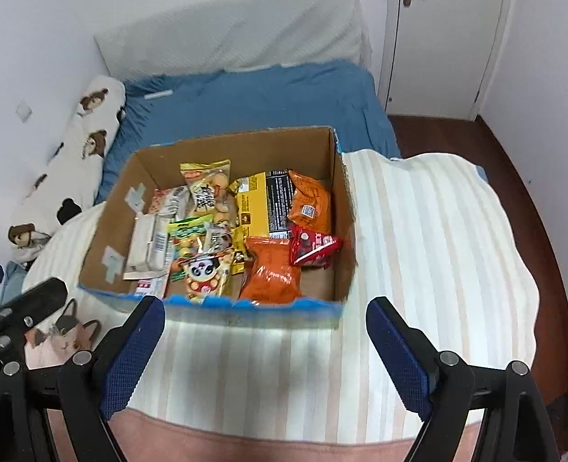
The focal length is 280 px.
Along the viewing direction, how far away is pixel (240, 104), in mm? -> 1252 millimetres
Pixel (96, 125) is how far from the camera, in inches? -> 41.0 inches
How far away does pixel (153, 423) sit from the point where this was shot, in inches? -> 11.7 inches
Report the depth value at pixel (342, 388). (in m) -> 0.301 metres
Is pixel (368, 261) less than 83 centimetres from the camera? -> yes
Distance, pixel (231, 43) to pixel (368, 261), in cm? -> 147.3 centimetres
